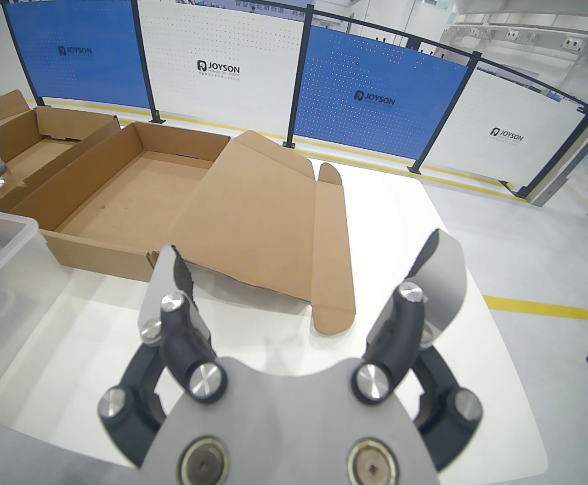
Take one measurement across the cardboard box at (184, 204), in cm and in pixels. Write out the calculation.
True span ≈ 48.2 cm
Endpoints: (59, 172), (349, 248)
Apparent span = sqrt((349 - 59)^2 + (248 - 172)^2) = 300 px
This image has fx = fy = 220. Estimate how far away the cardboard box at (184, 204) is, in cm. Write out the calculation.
Depth = focal length * true span / apparent span = 220 * 48.2 / 300 = 35.3 cm
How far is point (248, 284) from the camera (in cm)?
25.3
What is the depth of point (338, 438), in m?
0.049
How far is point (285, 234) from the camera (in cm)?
33.9
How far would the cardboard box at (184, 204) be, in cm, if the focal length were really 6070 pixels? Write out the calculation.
Depth = focal length * true span / apparent span = 6070 * 48.2 / 300 = 975.2 cm
